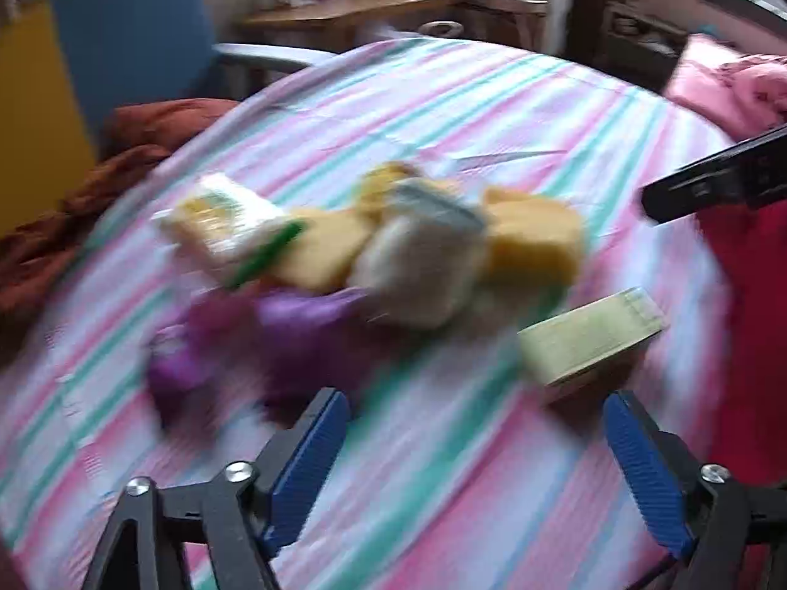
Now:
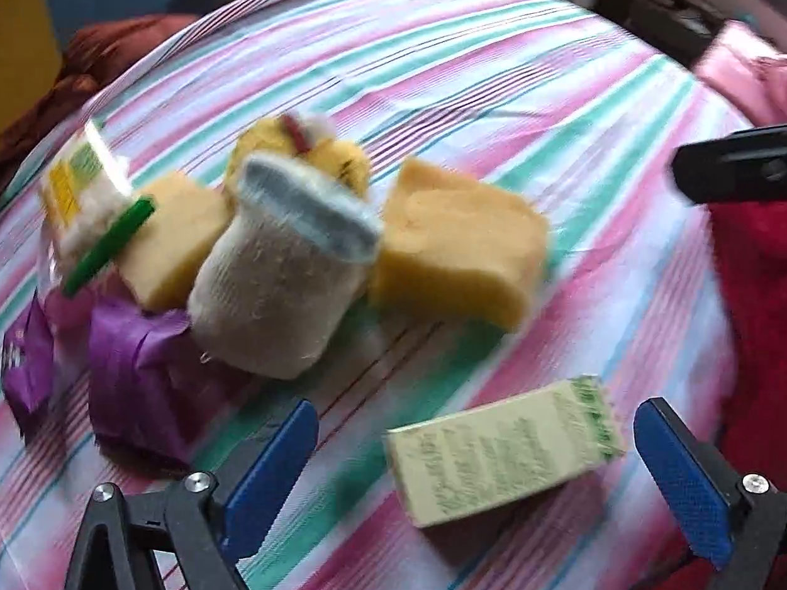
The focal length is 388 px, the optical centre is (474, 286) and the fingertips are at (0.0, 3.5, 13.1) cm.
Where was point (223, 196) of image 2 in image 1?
[359, 214]
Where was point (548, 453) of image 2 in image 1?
[621, 330]
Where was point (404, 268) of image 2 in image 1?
[503, 246]
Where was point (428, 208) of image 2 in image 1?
[506, 211]
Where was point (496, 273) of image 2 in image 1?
[561, 242]
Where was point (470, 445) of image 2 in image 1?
[574, 329]
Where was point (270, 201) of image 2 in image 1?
[425, 204]
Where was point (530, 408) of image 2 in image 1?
[603, 307]
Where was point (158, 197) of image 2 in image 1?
[300, 220]
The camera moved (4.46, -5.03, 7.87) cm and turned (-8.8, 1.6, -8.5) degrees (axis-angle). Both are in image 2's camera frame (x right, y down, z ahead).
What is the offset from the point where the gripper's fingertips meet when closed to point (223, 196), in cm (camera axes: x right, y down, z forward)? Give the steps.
Match in image 1: (359, 214)
Lens distortion: too large to triangulate
Estimated depth: about 14.3 cm
Right of the camera: about -11.2 cm
Down from the camera: about -4.0 cm
Offset = (right, down, depth) - fingertips = (-11.2, -4.0, 14.3) - (0.0, 3.5, 13.1) = (-11.2, -7.5, 1.2) cm
Would the fingertips close on that exact spot? no
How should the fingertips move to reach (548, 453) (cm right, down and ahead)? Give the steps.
Match in image 1: (621, 330)
Lens distortion: small
With the camera's turn undone = (621, 330) rotated by (8.8, -1.6, 8.5) degrees = (604, 290)
Disparity in y = 290 - 453 = -163 px
Pixels from centre = 290 - 286 = 4 px
Depth = (focal length * move down - pixels from centre * move ahead) / disparity = (388 * (-5.03) - 4 * 7.87) / (-163) = (-1951.64 - 31.48) / (-163) = -1983.12 / (-163) = 12.2 cm
Right of the camera: about 2.5 cm
Down from the camera: about 5.7 cm
Offset = (right, down, depth) - fingertips = (2.5, 5.7, 12.2) - (0.0, 3.5, 13.1) = (2.5, 2.2, -0.9) cm
Would the fingertips close on that exact spot? no
